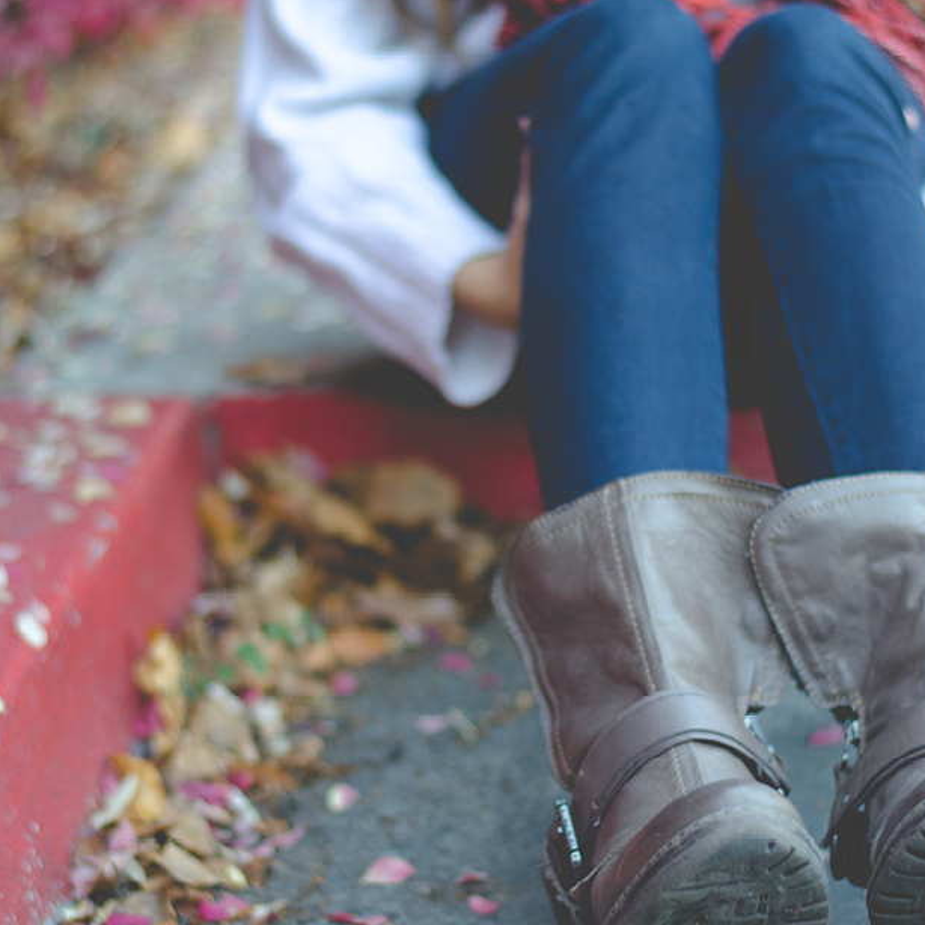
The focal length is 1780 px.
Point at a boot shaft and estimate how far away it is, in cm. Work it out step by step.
Pixel: (639, 603)
Endpoints: (534, 678), (778, 491)
Apparent size = sqrt((778 - 534)^2 + (678 - 491)^2) = 307 px
Physical size: about 15.6 cm
Distance = focal length * physical size / apparent size = 1780 * 15.6 / 307 = 90.4 cm
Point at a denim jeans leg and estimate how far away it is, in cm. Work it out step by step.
Pixel: (609, 235)
Endpoints: (577, 9), (636, 470)
Apparent size = sqrt((636 - 577)^2 + (470 - 9)^2) = 465 px
Physical size: about 25.3 cm
Distance = focal length * physical size / apparent size = 1780 * 25.3 / 465 = 96.8 cm
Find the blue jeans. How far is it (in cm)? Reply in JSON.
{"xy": [662, 244], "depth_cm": 95.6}
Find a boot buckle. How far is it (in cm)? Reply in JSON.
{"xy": [564, 866], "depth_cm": 89.2}
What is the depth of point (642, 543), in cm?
89.2
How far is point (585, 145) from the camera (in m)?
0.987
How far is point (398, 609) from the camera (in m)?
1.281
